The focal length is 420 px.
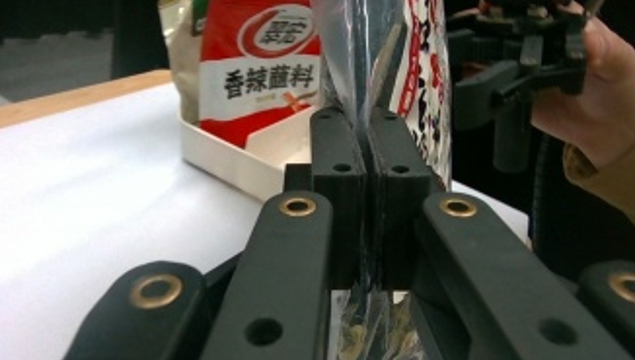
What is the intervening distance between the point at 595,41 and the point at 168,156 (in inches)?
15.17

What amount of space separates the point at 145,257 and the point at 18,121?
0.782 ft

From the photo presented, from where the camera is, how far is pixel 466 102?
0.632 feet

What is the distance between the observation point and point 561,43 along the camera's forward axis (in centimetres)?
23.3

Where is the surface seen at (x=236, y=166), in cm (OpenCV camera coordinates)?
(-7.6, -1.3, 40.2)

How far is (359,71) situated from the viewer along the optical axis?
10.2cm

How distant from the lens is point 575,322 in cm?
5.0

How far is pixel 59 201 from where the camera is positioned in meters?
0.353

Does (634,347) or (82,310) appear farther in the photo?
(82,310)

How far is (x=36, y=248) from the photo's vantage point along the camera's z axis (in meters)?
0.309

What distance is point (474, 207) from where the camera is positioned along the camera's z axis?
7.5 centimetres

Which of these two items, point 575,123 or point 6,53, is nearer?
point 575,123

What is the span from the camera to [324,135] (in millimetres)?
95

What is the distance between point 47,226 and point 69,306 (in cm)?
8.2

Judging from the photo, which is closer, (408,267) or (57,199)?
(408,267)

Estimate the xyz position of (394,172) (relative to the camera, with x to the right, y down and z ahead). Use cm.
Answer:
(1.5, -0.2, 8.2)

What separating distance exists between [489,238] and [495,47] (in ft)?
0.756

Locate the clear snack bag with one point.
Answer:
(380, 37)
